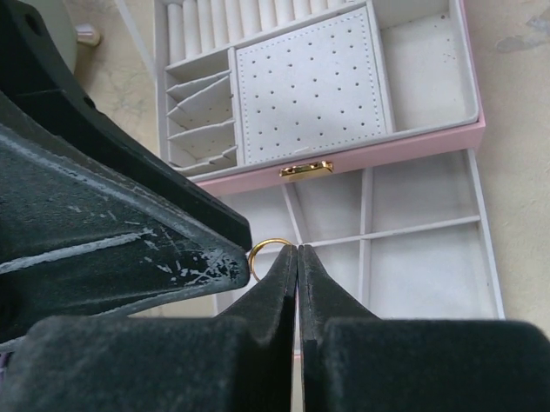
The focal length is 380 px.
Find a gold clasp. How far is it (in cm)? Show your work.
Location: (305, 171)
Endpoints: (280, 175), (333, 166)
Size in the image = √((333 - 280)² + (175 - 166)²) = 54 px
Physical size ≈ 3.6 cm
Depth = focal length · physical size / size in the image = 380 · 3.6 / 54 = 25.3 cm
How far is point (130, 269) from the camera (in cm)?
11.6
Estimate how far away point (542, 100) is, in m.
0.277
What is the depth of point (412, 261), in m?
0.288
